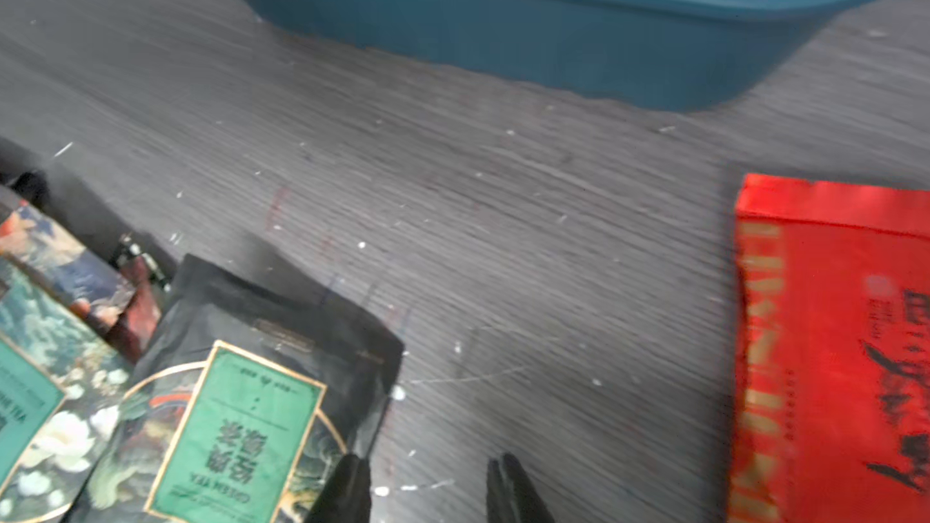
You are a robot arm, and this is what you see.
Would the gripper's fingertips be past the dark teal storage box near (645,39) after a 0.08 m push forward?
A. No B. Yes
Answer: B
Horizontally, relative to the green label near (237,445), is the dark teal storage box near (645,39) left or right in the picture?
A. right B. left
Answer: A
If the red tea bag near (852,520) were picked up and set down at the dark teal storage box near (645,39), which way would it have moved across the image: left or right?
A. left B. right
Answer: A
For moving the dark teal storage box near (645,39) to the red tea bag near (852,520), state the direction in the image: up or down.
A. up B. down
Answer: B
